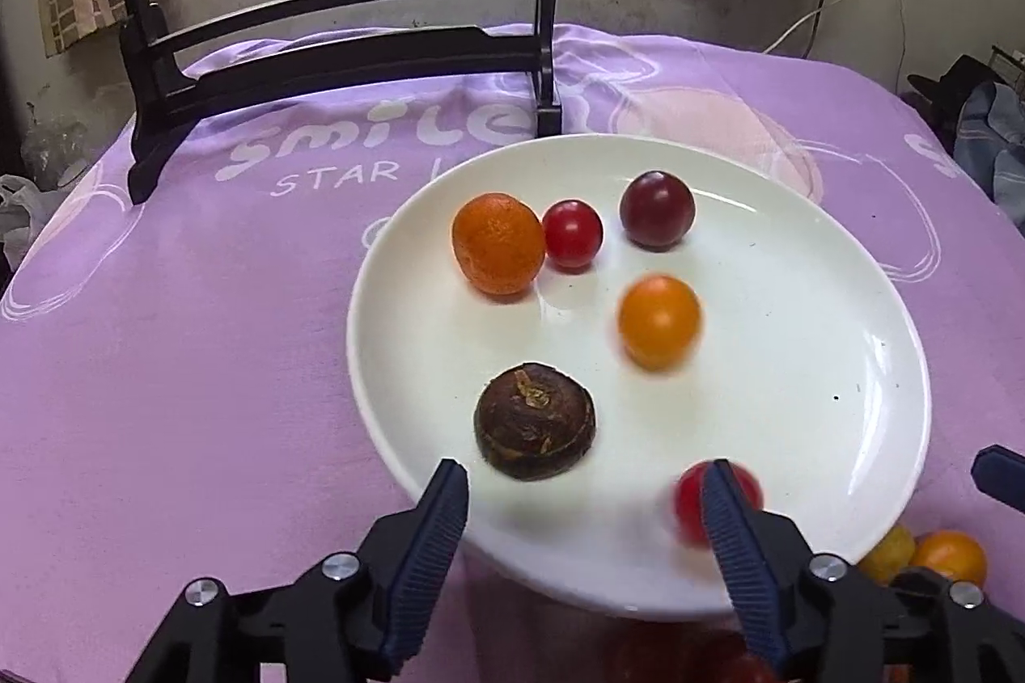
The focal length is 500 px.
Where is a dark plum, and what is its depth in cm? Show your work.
Position in the image: (658, 210)
Edges: (625, 190), (687, 231)
Size in pixels = √((687 - 625)² + (231 - 190)²) = 74 px
Physical size ≈ 3.7 cm
Depth = focal length × physical size / size in pixels = 500 × 3.7 / 74 = 25.0 cm
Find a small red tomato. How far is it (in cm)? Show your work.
Position in the image: (573, 233)
Edges: (568, 199), (579, 273)
Size in pixels = √((579 - 568)² + (273 - 199)²) = 75 px
Physical size ≈ 3.5 cm
Depth = focal length × physical size / size in pixels = 500 × 3.5 / 75 = 23.3 cm
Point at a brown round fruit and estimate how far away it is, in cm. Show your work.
Position in the image: (535, 420)
Edges: (483, 392), (583, 456)
Size in pixels = √((583 - 483)² + (456 - 392)²) = 119 px
Physical size ≈ 4.1 cm
Depth = focal length × physical size / size in pixels = 500 × 4.1 / 119 = 17.2 cm
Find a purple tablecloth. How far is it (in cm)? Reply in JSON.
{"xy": [187, 342], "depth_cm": 19.3}
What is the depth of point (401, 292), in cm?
20.2
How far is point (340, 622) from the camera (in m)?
0.062
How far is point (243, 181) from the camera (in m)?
0.267
